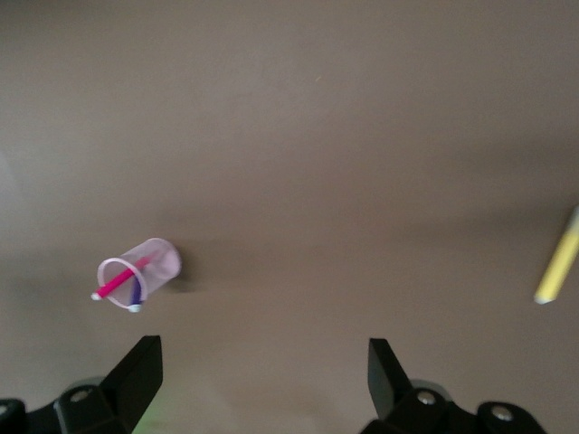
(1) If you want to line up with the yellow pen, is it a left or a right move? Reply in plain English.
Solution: It's right for the yellow pen.
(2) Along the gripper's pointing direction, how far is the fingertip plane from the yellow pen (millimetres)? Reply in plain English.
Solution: The yellow pen: 267 mm.
